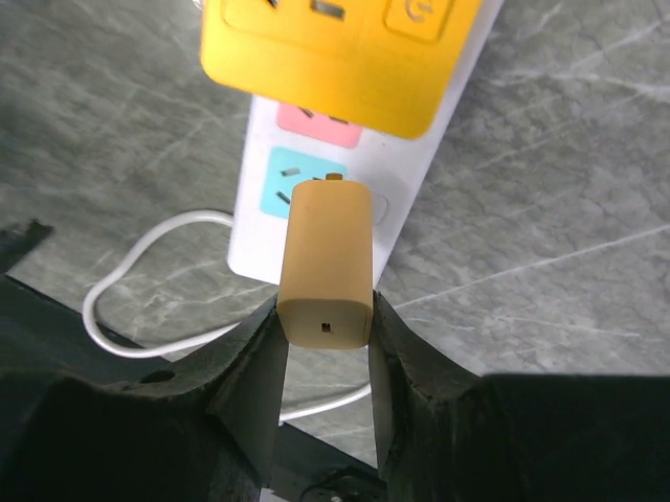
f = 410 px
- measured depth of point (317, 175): 180 mm
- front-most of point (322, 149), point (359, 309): point (359, 309)
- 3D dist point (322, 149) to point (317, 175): 12 mm
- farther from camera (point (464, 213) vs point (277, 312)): point (464, 213)
